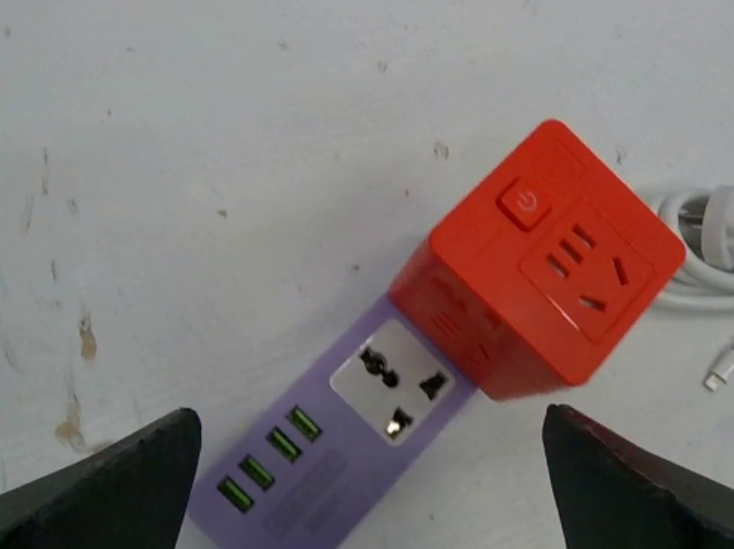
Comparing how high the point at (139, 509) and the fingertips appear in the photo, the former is lower.
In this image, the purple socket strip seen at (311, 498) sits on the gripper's left.
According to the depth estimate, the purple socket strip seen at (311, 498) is 190 millimeters from the camera.
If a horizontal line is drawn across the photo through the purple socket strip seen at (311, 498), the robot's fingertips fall above it.
